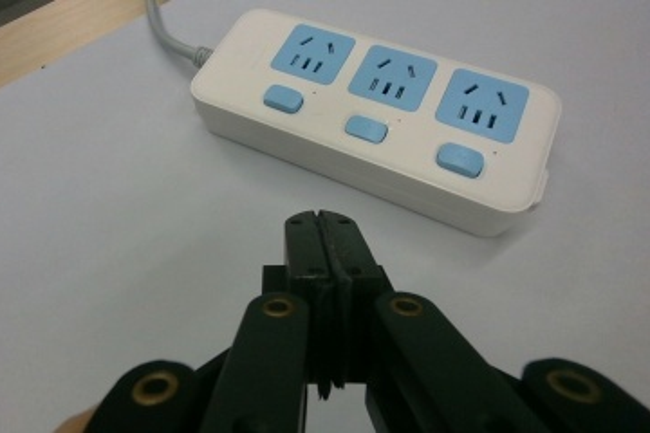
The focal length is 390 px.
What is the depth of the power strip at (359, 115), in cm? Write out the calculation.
Actual size ≈ 16.8 cm
Endpoints: (202, 68), (546, 171)
Apparent size = sqrt((546 - 202)^2 + (171 - 68)^2) = 359 px
Distance from the camera = focal length * actual size / apparent size = 390 * 16.8 / 359 = 18.3 cm
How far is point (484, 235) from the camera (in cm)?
17.9
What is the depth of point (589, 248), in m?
0.18
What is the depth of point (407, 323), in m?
0.07
